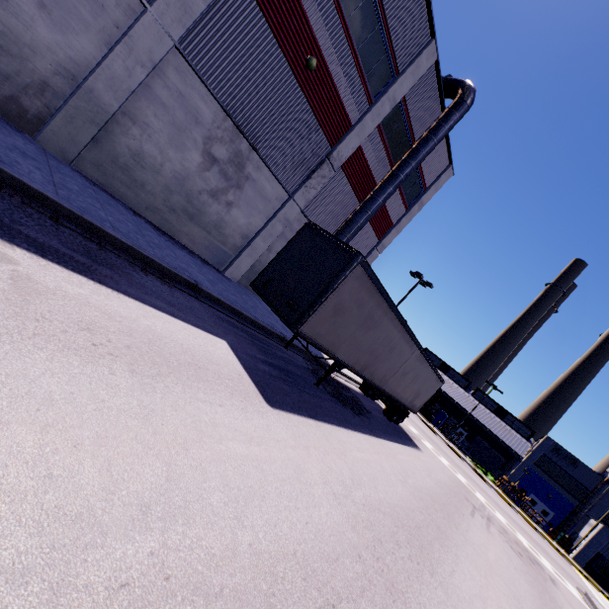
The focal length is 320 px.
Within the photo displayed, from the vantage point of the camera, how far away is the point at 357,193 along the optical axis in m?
17.7

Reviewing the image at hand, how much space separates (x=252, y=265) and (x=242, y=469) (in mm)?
12911

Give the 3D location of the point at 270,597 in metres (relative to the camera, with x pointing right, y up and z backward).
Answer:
(-0.31, -2.63, -2.88)

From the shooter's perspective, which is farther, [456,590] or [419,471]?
[419,471]

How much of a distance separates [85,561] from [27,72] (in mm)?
11481

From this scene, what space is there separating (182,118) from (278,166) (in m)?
4.38

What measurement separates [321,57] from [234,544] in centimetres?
1532

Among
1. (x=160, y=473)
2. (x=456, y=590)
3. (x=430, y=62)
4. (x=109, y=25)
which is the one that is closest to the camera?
(x=160, y=473)

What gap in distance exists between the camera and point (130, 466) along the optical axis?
9.53ft

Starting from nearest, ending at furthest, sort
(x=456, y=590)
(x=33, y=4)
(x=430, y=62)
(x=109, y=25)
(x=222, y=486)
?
(x=222, y=486), (x=456, y=590), (x=33, y=4), (x=109, y=25), (x=430, y=62)

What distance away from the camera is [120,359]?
13.4ft

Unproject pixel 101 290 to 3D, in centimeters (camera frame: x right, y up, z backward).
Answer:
(-337, 24, -524)

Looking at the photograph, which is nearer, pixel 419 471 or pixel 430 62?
pixel 419 471

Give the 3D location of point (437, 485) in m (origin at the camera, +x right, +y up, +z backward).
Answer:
(5.47, -7.46, -13.12)

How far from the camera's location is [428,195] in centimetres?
2149

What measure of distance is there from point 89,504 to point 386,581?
13.8 feet

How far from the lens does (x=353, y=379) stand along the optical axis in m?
20.0

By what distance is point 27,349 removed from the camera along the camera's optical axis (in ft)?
10.2

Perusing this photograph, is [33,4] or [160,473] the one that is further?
[33,4]

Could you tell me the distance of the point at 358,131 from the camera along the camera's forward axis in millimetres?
15163

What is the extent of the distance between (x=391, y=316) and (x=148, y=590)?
1031 cm

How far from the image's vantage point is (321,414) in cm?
897

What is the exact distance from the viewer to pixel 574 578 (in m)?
23.2
